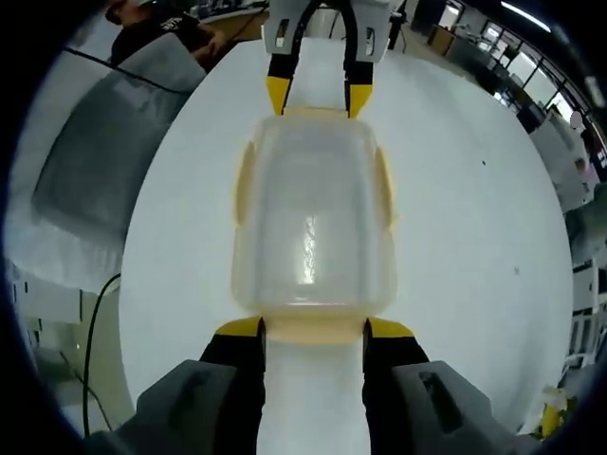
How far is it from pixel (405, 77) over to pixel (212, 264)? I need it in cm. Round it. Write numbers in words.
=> Fifty-five centimetres
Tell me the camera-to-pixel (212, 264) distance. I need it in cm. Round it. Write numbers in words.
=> Nineteen centimetres
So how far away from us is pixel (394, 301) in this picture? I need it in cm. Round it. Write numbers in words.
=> Nineteen centimetres
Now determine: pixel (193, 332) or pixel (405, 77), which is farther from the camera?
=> Pixel (405, 77)
